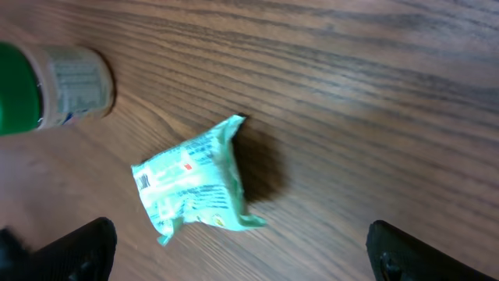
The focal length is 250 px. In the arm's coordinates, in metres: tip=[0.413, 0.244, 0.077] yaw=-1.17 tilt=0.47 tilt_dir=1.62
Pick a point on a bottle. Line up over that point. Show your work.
Bottle: pixel (56, 81)
Spot straight below the gripper: (301, 162)
Offset right in the image ≈ -0.175 m
Offset up in the image ≈ 0.049 m
Image right, in the arm's axes = (cos(yaw), sin(yaw)) = (cos(-1.17), sin(-1.17)) = (0.390, -0.921)
Image up, in the arm's axes = (-sin(yaw), cos(yaw)) = (0.921, 0.390)
Move = offset right · image right + offset up · image up = -0.175 · (0.390, -0.921) + 0.049 · (0.921, 0.390) = (-0.023, 0.180) m
Target = tip + move = (0.413, 0.244) + (-0.023, 0.180) = (0.390, 0.424) m
Distance to move = √((-0.023)² + 0.180²) = 0.181 m
Lined up before moving (within 0.02 m)? 0.181 ≥ 0.02, so no
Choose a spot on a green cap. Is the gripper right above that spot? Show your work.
Green cap: pixel (19, 96)
Spot straight below the gripper: (301, 162)
Offset right in the image ≈ -0.176 m
Offset up in the image ≈ 0.041 m
Image right, in the arm's axes = (cos(yaw), sin(yaw)) = (cos(-1.17), sin(-1.17)) = (0.390, -0.921)
Image up, in the arm's axes = (-sin(yaw), cos(yaw)) = (0.921, 0.390)
Move = offset right · image right + offset up · image up = -0.176 · (0.390, -0.921) + 0.041 · (0.921, 0.390) = (-0.031, 0.178) m
Target = tip + move = (0.413, 0.244) + (-0.031, 0.178) = (0.382, 0.422) m
Distance to move = √((-0.031)² + 0.178²) = 0.181 m
Lined up (within 0.02 m)? 0.181 ≥ 0.02, so no
